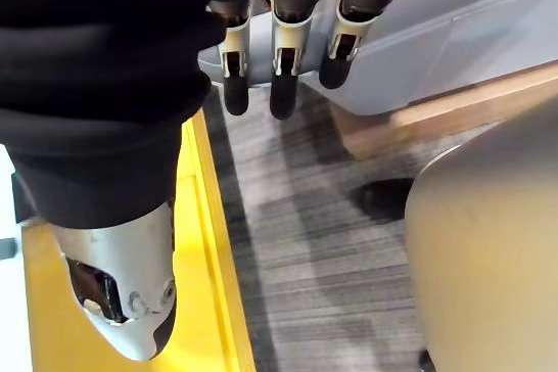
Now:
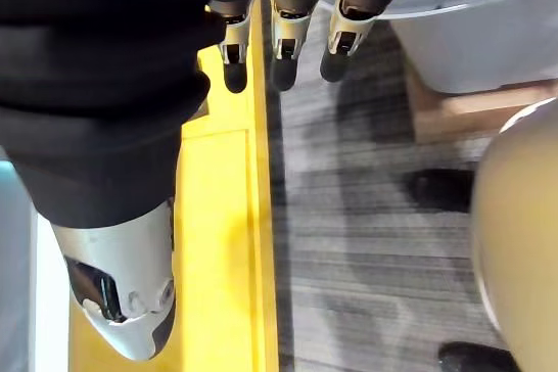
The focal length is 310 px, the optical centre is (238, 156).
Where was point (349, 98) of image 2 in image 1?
[290, 127]
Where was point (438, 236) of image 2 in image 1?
[394, 245]
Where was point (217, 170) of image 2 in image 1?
hidden
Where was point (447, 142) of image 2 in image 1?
[382, 155]
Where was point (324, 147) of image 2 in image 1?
[277, 176]
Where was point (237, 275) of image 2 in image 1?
[205, 325]
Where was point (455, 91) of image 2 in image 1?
[375, 112]
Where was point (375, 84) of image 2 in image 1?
[311, 111]
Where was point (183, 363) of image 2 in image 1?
out of view
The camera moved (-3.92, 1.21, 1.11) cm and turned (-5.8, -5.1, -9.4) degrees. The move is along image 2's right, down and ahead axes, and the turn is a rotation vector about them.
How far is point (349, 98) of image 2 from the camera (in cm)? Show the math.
Same point in image 1: (290, 127)
Lens distortion: small
With the camera's turn undone = (290, 127) rotated by (5.8, 5.1, 9.4) degrees = (327, 106)
Parallax in x = 327 - 349 = -22 px
Pixels from centre = 327 - 238 = 89 px
Depth = (focal length × move right - pixels from centre × move ahead) / parallax = (310 × (-3.92) - 89 × 1.11) / (-22) = (-1215.2 - 98.79) / (-22) = -1313.99 / (-22) = 59.7 cm
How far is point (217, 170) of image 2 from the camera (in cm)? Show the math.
Same point in image 1: hidden, so can't triangulate
Depth by eye ≈ 47.4 cm
